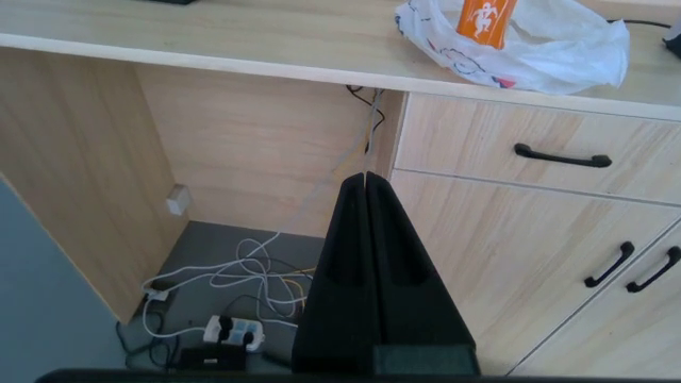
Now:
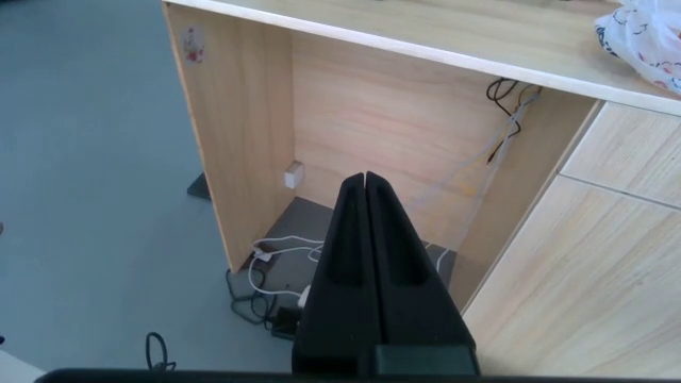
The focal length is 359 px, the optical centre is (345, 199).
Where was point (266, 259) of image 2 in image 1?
[163, 298]
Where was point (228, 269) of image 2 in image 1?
[116, 322]
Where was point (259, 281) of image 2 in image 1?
[156, 325]
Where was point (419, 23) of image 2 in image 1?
[221, 29]
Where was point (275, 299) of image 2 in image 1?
[177, 341]
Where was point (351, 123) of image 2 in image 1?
[223, 136]
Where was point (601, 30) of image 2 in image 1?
[398, 18]
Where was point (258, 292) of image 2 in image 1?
[156, 338]
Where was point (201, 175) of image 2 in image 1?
hidden
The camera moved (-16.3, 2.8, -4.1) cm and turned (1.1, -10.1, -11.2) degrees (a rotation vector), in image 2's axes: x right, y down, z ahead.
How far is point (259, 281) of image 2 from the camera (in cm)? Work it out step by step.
In image 1: (156, 325)
Lens distortion: small
With the camera's turn undone = (156, 325) rotated by (-1.1, 10.1, 11.2) degrees = (210, 292)
Disparity in x = 210 − 259 = -49 px
Pixels from centre = 210 − 345 = -135 px
Depth = (focal length × move right − pixels from centre × move ahead) / disparity = (359 × (-16.3) − (-135) × (-4.1)) / (-49) = (-5851.7 − 553.5) / (-49) = -6405.2 / (-49) = 130.7 cm
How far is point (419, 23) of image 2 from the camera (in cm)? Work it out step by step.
In image 1: (221, 29)
Lens distortion: small
With the camera's turn undone = (221, 29) rotated by (-1.1, 10.1, 11.2) degrees = (321, 29)
Disparity in x = 321 − 419 = -98 px
Pixels from centre = 321 − 345 = -24 px
Depth = (focal length × move right − pixels from centre × move ahead) / disparity = (359 × (-16.3) − (-24) × (-4.1)) / (-98) = (-5851.7 − 98.4) / (-98) = -5950.1 / (-98) = 60.7 cm
